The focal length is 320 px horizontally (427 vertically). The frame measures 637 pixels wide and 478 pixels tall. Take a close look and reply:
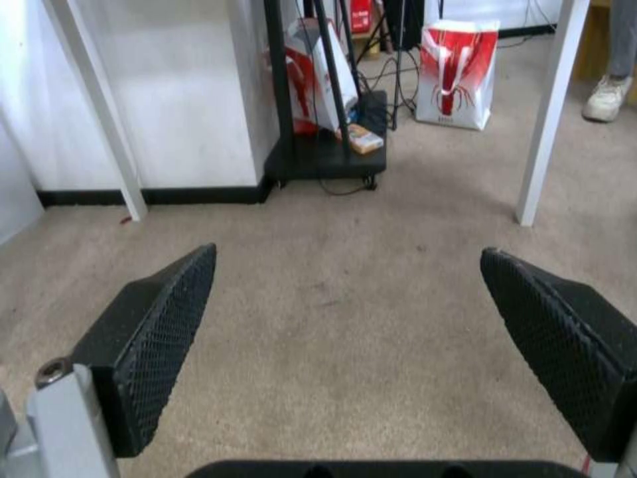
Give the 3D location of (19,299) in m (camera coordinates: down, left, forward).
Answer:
(0.112, 0.824, 0.872)

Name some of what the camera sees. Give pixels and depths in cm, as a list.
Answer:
- black stand [326, 152]: 113.0 cm

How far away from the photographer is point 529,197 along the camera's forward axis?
0.822m

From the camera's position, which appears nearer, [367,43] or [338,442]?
[338,442]

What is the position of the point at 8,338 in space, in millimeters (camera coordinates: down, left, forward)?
(170, 755, 774)

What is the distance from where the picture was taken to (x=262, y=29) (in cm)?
107.2

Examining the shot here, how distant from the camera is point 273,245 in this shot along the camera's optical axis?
3.015 feet

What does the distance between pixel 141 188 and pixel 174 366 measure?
122.1 centimetres

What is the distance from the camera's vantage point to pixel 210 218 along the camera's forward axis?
1.056m

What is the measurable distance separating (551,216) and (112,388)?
3.450ft

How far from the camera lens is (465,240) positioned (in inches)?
33.30

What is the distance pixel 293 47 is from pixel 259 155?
28.3 centimetres

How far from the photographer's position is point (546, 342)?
0.287 ft

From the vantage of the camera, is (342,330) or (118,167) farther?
(118,167)

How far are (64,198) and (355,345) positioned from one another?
4.052ft

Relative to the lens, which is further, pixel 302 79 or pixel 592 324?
pixel 302 79

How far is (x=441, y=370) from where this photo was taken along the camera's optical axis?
1.917ft

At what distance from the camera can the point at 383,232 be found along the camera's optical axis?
0.907m
